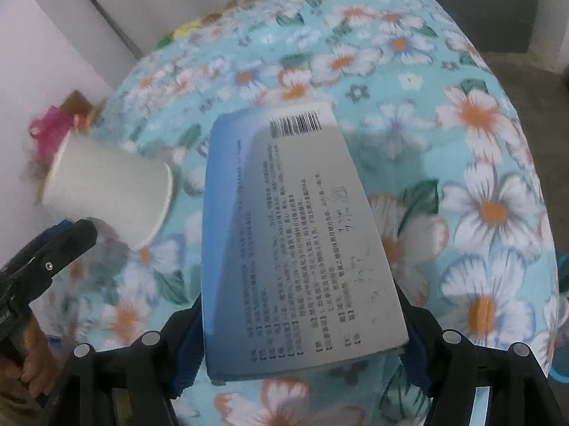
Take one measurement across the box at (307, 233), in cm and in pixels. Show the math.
Real size ≈ 6.9 cm
Endpoints: (201, 253), (374, 221)
Size in pixels = √((374 − 201)² + (253 − 221)²) = 176 px
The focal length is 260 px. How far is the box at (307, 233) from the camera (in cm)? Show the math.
Distance = focal length × real size ÷ size in pixels = 260 × 6.9 ÷ 176 = 10.2 cm
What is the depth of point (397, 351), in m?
0.079
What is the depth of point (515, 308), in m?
0.095
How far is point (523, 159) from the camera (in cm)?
12.1
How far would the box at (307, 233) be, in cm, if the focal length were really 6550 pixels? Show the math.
Distance = focal length × real size ÷ size in pixels = 6550 × 6.9 ÷ 176 = 256.8 cm
